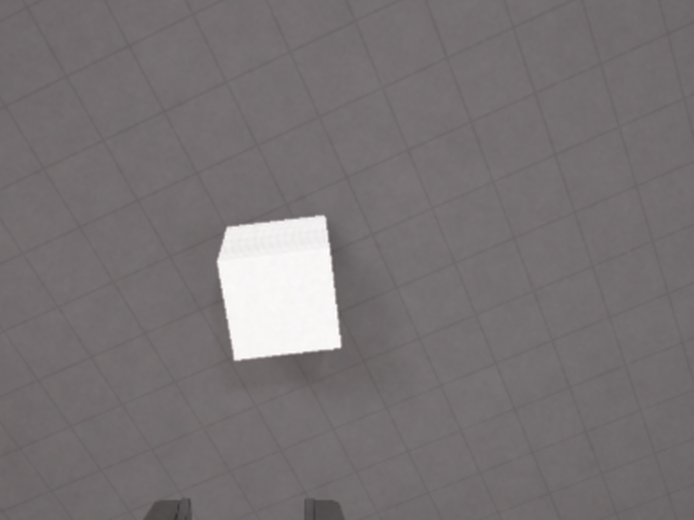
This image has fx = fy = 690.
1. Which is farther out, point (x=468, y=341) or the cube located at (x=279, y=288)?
point (x=468, y=341)
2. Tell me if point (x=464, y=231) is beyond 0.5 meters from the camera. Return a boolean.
false
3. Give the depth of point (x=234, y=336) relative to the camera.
about 0.169 meters
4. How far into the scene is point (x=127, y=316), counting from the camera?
about 0.194 meters
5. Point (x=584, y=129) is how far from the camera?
about 0.185 meters
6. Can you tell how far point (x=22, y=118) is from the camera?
about 0.172 meters
